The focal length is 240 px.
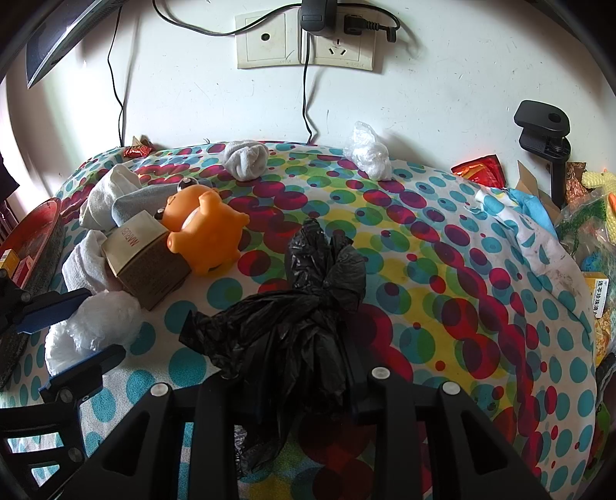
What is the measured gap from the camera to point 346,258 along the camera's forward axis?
0.120 metres

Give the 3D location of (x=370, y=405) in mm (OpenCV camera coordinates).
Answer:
(22, 46, 67)

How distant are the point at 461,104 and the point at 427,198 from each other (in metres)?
0.151

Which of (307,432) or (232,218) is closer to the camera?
(307,432)

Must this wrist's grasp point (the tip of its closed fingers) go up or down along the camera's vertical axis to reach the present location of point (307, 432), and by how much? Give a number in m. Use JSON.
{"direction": "down", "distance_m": 0.045}

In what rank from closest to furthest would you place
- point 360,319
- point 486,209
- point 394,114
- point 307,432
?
1. point 307,432
2. point 360,319
3. point 486,209
4. point 394,114

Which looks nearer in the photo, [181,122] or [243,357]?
[243,357]

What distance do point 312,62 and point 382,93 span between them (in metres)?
0.094

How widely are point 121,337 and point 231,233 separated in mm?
93

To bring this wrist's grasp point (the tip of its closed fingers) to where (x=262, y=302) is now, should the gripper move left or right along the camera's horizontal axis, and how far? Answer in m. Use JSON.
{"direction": "left", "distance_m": 0.018}

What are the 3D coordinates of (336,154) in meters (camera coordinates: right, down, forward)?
(0.042, -0.143, 0.276)

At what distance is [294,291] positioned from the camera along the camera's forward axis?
0.341 feet

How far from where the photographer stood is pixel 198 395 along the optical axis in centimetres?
6.5

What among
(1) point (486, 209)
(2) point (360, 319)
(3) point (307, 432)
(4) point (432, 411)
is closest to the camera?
(4) point (432, 411)

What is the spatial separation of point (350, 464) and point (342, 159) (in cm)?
29.5

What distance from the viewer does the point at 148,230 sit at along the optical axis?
0.125 meters

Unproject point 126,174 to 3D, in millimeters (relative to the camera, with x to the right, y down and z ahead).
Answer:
(-189, -97, 186)

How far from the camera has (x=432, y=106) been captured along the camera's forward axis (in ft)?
0.701

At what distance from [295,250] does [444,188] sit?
227 millimetres

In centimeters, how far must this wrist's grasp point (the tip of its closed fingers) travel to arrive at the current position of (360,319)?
3.4

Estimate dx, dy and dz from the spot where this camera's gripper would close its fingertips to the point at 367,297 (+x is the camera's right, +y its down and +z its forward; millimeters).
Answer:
(39, -17, 16)

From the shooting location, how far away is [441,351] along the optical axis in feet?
0.389

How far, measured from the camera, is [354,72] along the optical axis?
20.8 centimetres

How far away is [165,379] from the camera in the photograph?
108 mm

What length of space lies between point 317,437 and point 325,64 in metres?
0.341

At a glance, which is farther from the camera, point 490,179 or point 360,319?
point 490,179

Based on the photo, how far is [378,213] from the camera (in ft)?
0.656
